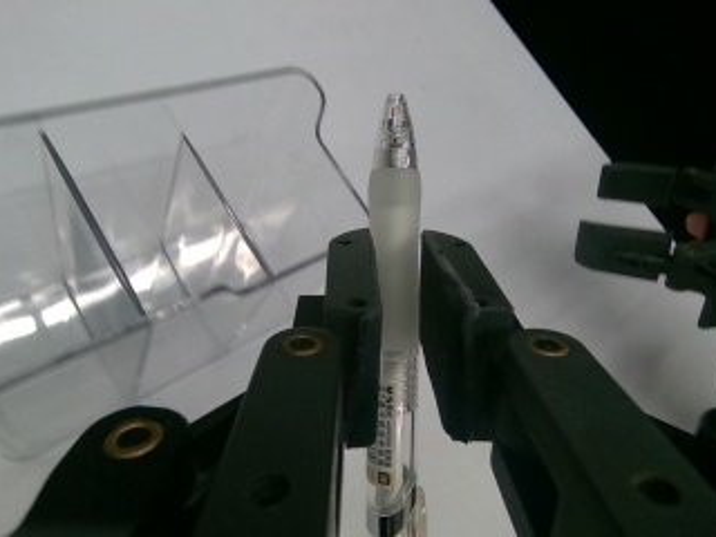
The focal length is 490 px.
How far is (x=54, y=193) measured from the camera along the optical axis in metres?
0.216

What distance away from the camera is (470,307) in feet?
0.263

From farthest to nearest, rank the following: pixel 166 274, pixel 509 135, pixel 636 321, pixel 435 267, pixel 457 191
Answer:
pixel 509 135, pixel 636 321, pixel 457 191, pixel 166 274, pixel 435 267

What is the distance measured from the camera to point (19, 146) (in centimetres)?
21.7

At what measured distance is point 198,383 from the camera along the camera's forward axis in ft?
0.679

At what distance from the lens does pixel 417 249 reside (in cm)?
10.5

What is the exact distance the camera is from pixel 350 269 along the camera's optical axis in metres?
0.092

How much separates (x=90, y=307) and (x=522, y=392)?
0.191m

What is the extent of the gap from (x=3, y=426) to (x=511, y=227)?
304 millimetres

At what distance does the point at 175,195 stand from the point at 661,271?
23.7cm

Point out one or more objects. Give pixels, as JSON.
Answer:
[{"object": "clear organizer", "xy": [101, 258]}]

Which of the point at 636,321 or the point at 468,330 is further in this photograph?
the point at 636,321

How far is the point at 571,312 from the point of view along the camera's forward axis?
33.5cm

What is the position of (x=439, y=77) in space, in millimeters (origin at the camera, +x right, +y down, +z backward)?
(65, -153, -386)

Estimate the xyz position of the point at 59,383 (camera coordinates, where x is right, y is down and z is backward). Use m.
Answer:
(-0.087, 0.034, -0.141)

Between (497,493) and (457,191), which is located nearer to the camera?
(497,493)

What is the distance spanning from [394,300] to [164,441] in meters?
0.054

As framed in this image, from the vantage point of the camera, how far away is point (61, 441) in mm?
179
